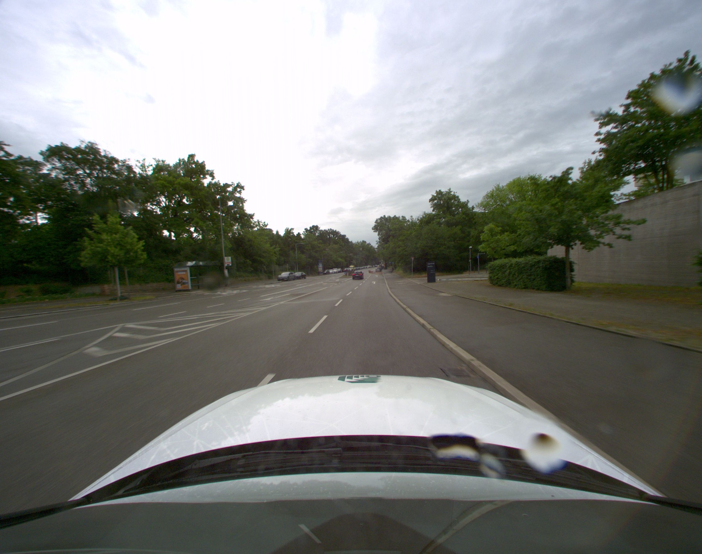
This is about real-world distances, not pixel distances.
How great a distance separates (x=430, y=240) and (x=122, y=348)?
1571 inches

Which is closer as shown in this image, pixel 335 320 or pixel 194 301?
pixel 335 320

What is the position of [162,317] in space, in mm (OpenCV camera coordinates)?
(-7447, 1611, 10106)

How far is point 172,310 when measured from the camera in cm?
1228

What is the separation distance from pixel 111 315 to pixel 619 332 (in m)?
16.1

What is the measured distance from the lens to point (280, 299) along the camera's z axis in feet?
54.7

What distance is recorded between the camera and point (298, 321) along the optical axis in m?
8.88

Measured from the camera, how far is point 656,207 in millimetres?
12354

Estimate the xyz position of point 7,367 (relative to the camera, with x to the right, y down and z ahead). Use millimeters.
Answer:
(-6061, 1585, 4571)

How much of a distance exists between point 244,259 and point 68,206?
2339 centimetres

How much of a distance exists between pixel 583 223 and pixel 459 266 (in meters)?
36.0

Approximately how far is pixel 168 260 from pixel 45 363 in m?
28.7

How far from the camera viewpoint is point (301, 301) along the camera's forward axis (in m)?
15.1

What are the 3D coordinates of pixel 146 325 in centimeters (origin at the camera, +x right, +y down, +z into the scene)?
(-669, 158, 839)

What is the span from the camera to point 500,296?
12457 millimetres

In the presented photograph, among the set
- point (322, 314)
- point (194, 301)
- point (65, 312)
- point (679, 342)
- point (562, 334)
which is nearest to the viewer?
point (679, 342)

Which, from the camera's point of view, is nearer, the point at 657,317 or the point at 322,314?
the point at 657,317

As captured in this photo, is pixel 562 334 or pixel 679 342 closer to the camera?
pixel 679 342

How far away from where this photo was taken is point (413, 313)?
954 cm

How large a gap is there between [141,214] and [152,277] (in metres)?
6.89

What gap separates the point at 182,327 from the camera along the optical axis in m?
7.85

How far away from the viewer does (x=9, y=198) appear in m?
16.8

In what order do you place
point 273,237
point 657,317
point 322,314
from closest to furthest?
point 657,317
point 322,314
point 273,237
